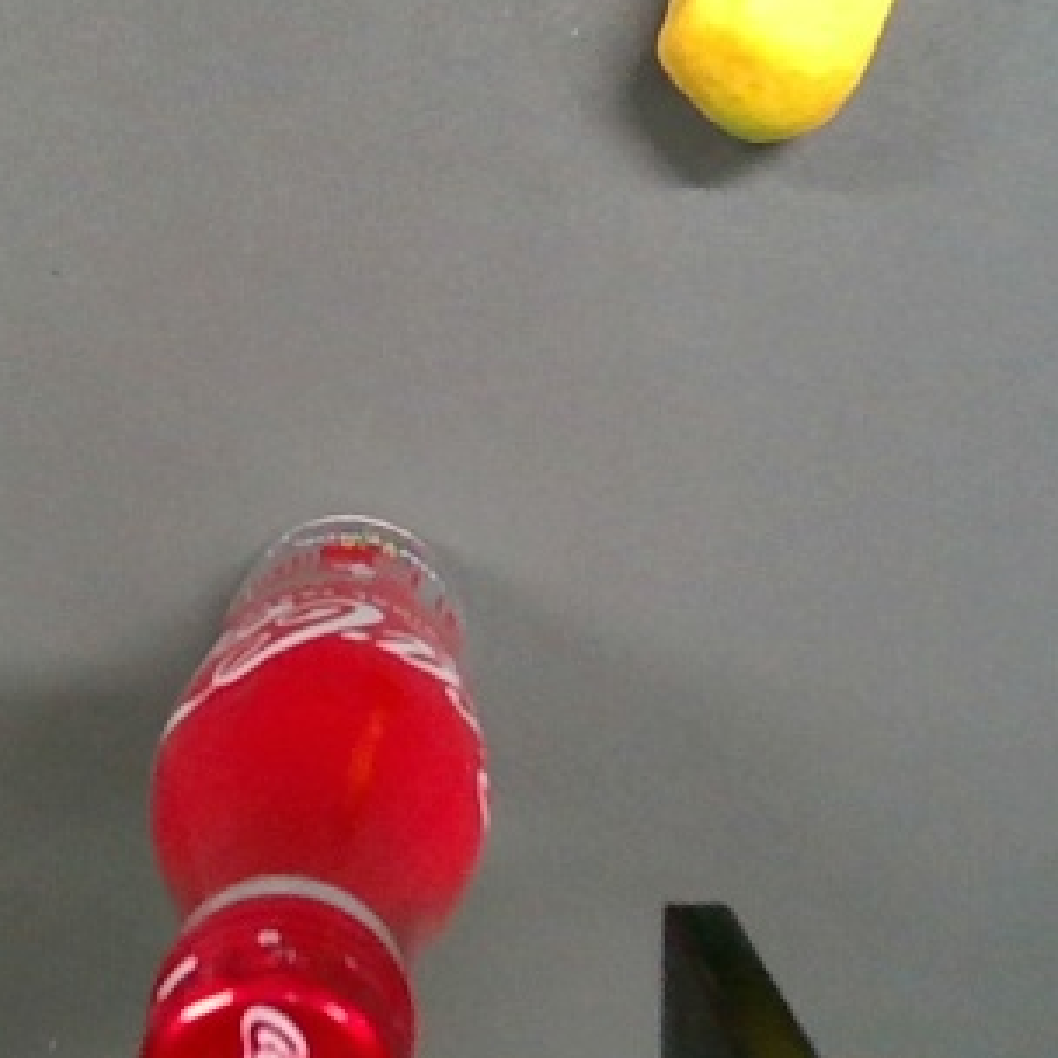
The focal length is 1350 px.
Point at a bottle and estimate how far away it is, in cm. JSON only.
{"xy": [314, 784], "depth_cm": 17.8}
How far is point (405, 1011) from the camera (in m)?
0.145
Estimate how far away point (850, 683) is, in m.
0.307
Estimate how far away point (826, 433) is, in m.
0.300
